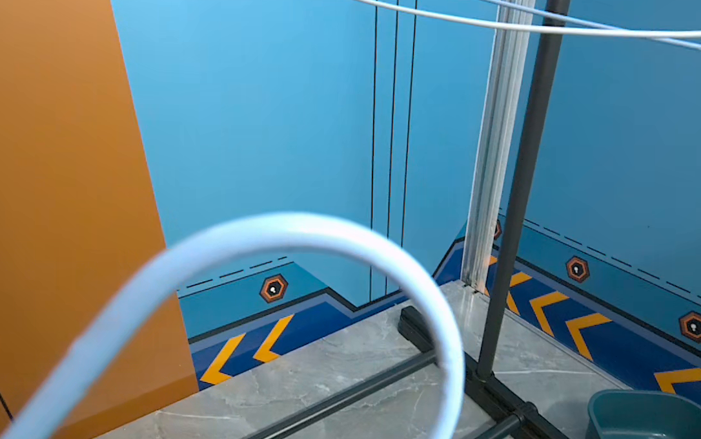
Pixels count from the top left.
(1) Check which of the point at (541, 346) and the point at (144, 246) is farther from the camera.
(A) the point at (541, 346) (B) the point at (144, 246)
Solution: A
(2) Check the photo: how much farther is the point at (650, 213) than the point at (622, 406)?
(A) 18mm (B) 54mm (C) 93mm (D) 31mm
Solution: C
(3) Quick one: depth of the point at (161, 397)?
(A) 1008mm (B) 626mm
Solution: B
(4) Depth estimate for the point at (6, 101), please.
(A) 132mm (B) 449mm (C) 829mm (D) 243mm
Solution: B
(5) How far away does the point at (568, 425) sit from the point where this was shot?
(A) 798mm (B) 564mm
Solution: B
